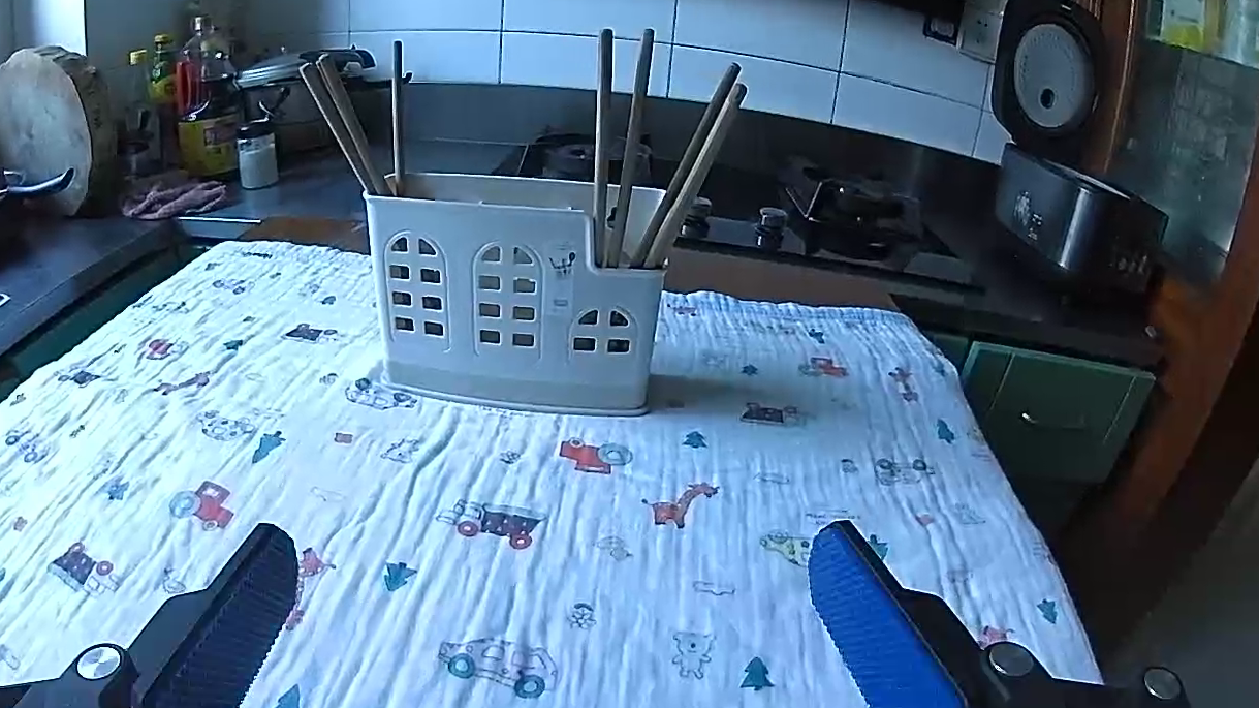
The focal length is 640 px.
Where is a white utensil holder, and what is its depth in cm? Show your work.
Pixel: (496, 307)
Opposite edges: (377, 284), (659, 302)
Span in pixels = sqrt((659 - 377)^2 + (302 - 284)^2) = 283 px
Physical span ≈ 18.4 cm
Depth = focal length * physical span / span in pixels = 640 * 18.4 / 283 = 41.6 cm
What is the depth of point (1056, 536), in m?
0.828
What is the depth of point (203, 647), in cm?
7.2
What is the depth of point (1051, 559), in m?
0.301
